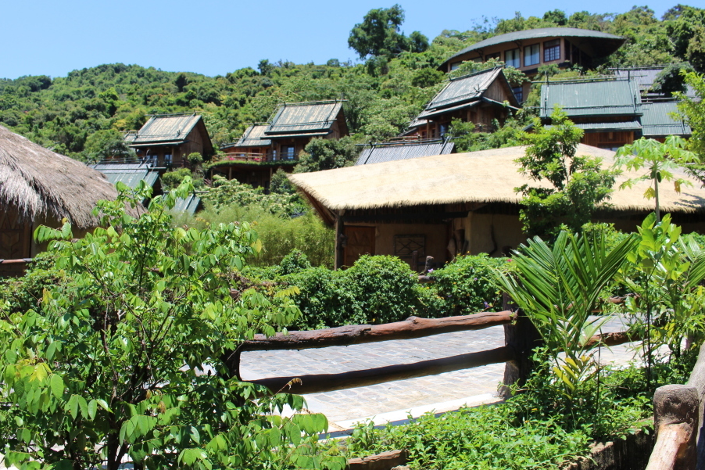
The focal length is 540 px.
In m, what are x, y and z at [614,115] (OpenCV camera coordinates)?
(13.43, -6.12, 27.78)

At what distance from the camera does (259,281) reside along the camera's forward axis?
8.21 metres

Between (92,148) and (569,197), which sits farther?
(92,148)

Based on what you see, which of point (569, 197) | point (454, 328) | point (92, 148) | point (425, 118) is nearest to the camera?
point (454, 328)

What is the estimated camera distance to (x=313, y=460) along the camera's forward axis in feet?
6.84

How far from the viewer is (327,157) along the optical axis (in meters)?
34.6

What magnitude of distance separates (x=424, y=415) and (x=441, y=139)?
2311 cm

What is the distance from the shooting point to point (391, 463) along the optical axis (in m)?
2.87

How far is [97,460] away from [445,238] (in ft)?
43.3

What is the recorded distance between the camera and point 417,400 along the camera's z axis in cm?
488

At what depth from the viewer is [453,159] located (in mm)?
14120

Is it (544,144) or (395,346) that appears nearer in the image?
(395,346)

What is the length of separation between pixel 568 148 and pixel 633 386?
23.7ft

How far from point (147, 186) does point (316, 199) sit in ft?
33.4

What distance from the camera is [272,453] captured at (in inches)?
80.6

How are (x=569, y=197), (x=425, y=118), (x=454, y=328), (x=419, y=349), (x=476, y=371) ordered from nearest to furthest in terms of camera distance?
1. (x=454, y=328)
2. (x=476, y=371)
3. (x=419, y=349)
4. (x=569, y=197)
5. (x=425, y=118)

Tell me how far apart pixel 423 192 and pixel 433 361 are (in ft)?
26.0

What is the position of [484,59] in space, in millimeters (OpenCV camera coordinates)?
(13173, -17575, 54432)

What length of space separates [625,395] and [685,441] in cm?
192

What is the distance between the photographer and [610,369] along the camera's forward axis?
12.9 feet

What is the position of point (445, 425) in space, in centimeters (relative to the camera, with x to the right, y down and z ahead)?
(55, 112, 318)

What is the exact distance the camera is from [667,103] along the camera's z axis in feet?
106

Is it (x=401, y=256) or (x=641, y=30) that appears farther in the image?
(x=641, y=30)
